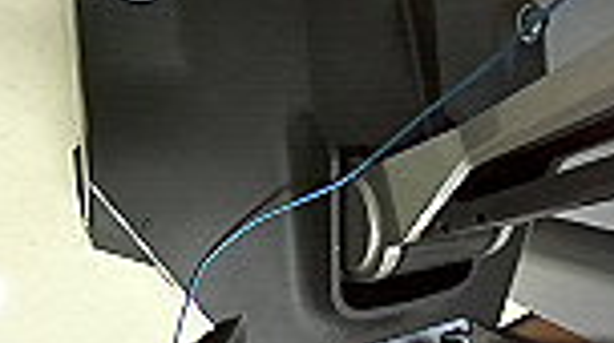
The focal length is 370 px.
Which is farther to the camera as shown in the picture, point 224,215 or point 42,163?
point 42,163

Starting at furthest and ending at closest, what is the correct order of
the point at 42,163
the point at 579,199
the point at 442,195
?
the point at 42,163
the point at 442,195
the point at 579,199

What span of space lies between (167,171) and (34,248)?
0.400m

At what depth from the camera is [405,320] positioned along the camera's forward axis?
1.498 feet

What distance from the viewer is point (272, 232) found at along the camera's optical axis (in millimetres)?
384

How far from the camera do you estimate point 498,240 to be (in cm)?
40.5

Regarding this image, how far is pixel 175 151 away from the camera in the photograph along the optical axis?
0.361 metres

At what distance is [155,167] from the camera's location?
13.87 inches

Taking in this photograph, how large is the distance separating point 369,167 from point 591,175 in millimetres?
186

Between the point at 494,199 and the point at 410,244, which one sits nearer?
the point at 494,199

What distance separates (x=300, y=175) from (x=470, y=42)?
1.095 ft

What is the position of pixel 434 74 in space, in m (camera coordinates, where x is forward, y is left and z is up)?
(0.511, -0.175, 0.133)

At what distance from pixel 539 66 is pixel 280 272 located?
20.53 inches

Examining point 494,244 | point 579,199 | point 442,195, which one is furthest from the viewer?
point 494,244

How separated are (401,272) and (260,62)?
0.265 metres

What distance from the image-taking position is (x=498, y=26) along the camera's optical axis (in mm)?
555

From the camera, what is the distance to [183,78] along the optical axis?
14.62 inches

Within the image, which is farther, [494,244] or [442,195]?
[494,244]

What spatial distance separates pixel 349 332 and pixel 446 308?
0.160 m

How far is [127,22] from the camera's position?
356mm

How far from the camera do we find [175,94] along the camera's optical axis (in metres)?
0.367

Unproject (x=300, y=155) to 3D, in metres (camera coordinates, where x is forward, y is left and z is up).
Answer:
(0.401, 0.007, 0.018)

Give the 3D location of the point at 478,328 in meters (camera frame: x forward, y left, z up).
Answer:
(0.487, -0.227, -0.209)
